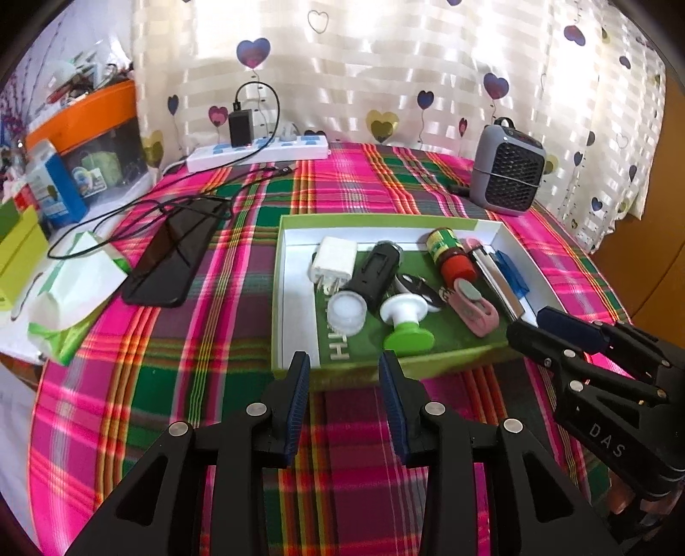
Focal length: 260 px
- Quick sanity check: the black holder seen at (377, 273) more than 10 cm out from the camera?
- Yes.
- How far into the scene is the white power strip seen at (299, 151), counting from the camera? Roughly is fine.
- Approx. 39 cm.
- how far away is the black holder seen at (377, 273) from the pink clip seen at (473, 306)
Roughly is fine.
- Approx. 8 cm.
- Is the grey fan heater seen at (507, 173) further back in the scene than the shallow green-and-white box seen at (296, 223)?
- Yes.
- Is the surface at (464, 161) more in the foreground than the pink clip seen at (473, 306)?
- No.
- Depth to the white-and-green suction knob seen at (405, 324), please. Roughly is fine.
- Approx. 16 cm.
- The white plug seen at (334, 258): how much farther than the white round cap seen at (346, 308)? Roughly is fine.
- Approx. 3 cm.
